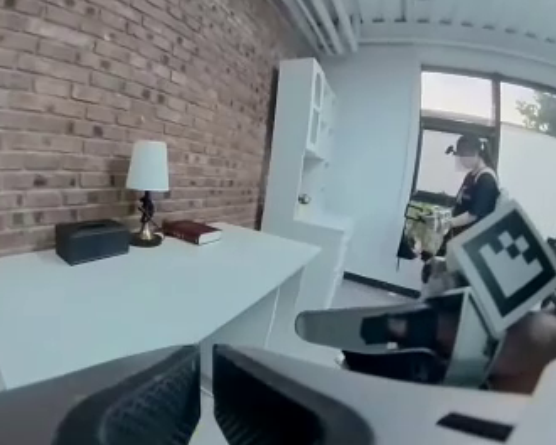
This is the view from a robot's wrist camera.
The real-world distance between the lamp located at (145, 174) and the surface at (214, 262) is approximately 380 mm.
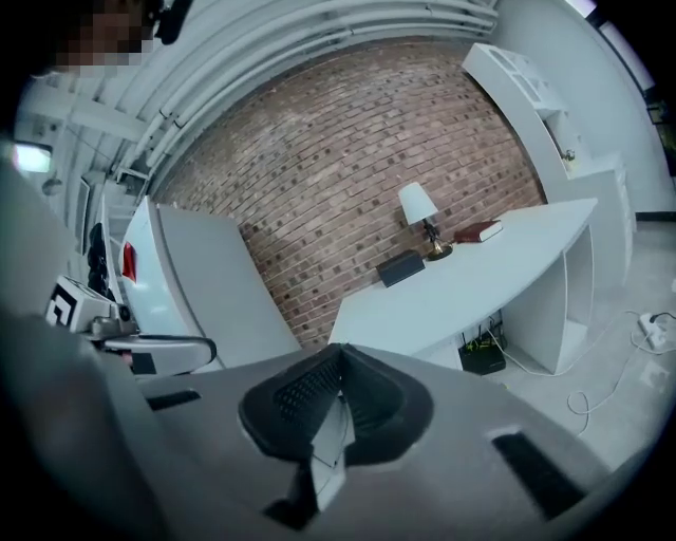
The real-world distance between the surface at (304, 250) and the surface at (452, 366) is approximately 865 mm.
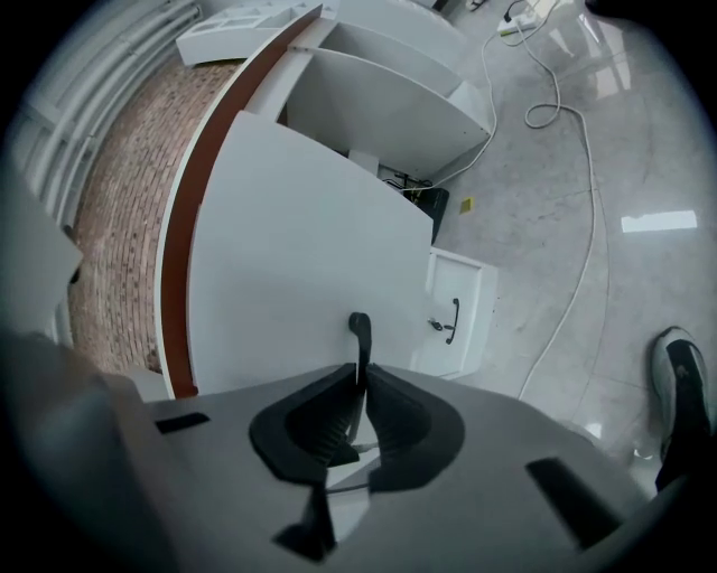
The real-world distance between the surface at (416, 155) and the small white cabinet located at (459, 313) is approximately 683 mm.
